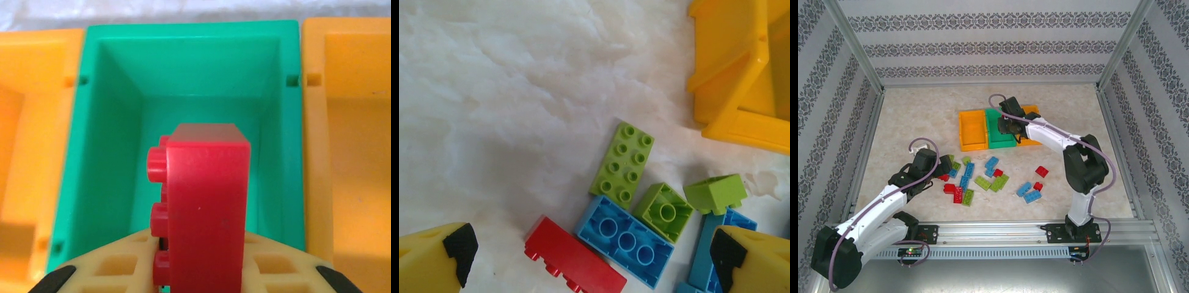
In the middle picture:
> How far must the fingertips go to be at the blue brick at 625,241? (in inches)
3.2 in
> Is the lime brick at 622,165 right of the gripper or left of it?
right
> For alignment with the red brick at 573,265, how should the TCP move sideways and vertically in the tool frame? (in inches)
0.4 in to the left / 2.0 in down
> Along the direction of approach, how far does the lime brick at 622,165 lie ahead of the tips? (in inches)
3.6 in
